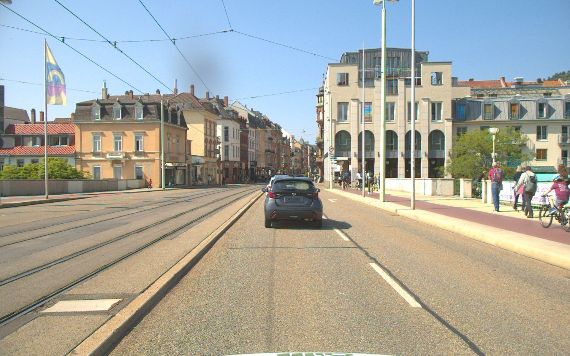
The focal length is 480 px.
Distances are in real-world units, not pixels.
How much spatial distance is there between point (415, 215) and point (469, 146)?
131 feet

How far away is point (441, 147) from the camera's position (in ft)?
193

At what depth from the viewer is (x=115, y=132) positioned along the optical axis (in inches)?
2423

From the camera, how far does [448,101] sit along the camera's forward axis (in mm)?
58484

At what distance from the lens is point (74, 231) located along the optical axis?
42.1 feet

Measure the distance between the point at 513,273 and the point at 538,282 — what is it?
636mm

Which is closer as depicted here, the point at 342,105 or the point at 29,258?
the point at 29,258

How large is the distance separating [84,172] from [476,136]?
48193mm

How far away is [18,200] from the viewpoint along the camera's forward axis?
1192 inches

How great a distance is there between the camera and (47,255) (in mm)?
8906

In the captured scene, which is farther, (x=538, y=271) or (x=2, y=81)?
(x=2, y=81)

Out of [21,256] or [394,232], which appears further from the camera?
[394,232]

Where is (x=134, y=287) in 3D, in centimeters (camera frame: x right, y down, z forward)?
(-204, 140, 627)

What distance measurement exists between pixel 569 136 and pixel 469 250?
2533 inches

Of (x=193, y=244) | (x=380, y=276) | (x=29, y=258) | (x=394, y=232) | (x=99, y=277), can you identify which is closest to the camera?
(x=99, y=277)

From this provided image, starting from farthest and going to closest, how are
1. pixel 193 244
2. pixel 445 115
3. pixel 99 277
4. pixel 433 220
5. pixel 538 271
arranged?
pixel 445 115 → pixel 433 220 → pixel 193 244 → pixel 538 271 → pixel 99 277

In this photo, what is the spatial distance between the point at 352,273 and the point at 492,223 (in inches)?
317

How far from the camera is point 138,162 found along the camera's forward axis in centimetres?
6134

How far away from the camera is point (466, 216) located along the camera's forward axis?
1640 cm

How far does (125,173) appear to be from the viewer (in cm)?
6153

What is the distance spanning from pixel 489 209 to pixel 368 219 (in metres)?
5.48

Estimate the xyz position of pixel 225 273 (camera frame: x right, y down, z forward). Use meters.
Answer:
(-1.03, 1.50, 7.61)

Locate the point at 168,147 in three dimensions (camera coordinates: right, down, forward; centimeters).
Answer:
(-1640, -351, 6503)
